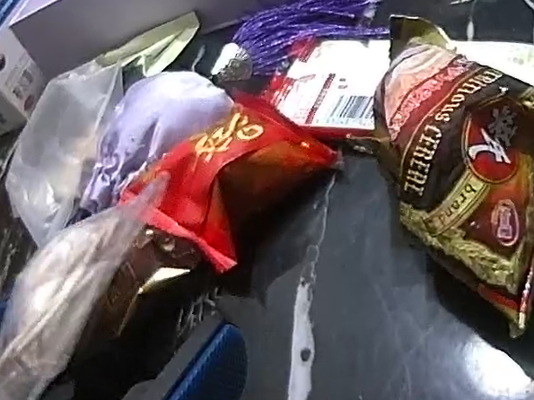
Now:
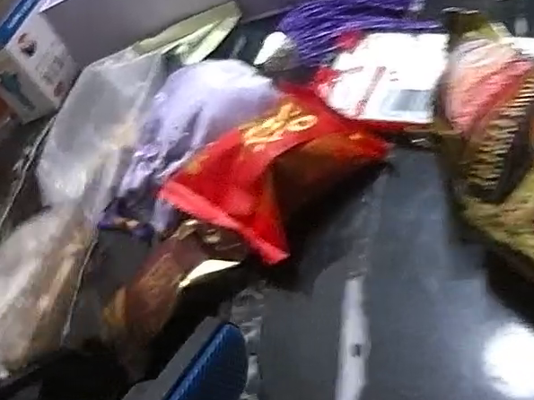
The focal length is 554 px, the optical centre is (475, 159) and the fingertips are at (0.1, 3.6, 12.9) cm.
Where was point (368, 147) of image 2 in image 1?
[315, 155]
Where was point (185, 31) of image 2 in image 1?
[146, 43]
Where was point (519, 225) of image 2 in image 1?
[450, 230]
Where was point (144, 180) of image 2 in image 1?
[103, 191]
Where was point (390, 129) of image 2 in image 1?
[337, 136]
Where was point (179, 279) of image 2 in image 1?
[137, 286]
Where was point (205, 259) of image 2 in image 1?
[161, 267]
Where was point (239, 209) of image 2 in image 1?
[191, 218]
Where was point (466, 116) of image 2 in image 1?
[400, 122]
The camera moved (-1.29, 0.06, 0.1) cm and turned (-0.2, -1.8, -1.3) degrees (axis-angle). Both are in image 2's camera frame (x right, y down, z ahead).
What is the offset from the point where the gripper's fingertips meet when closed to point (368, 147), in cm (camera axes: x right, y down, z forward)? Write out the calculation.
Match in image 1: (315, 155)
Lens distortion: too large to triangulate
Estimated depth ≈ 20.0 cm
Right of the camera = (x - centre x) · depth / focal length = (368 - 475) · 20.0 / 554 = -3.9 cm
Down from the camera = (y - centre y) · depth / focal length = (147 - 159) · 20.0 / 554 = -0.4 cm
From the fingertips = (right, down, depth) - fingertips = (-3.9, -0.4, 20.0) - (0.1, 3.6, 12.9) = (-4.0, -4.0, 7.1) cm
Would the fingertips close on that exact spot? no
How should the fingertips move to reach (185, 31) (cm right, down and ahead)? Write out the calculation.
Match in image 1: (146, 43)
Lens distortion: too large to triangulate
Estimated depth ≈ 27.6 cm
Right of the camera ≈ -16.4 cm
Down from the camera ≈ -7.2 cm
From the fingertips = (right, down, depth) - fingertips = (-16.4, -7.2, 27.6) - (0.1, 3.6, 12.9) = (-16.5, -10.8, 14.7) cm
Would the fingertips close on that exact spot? no
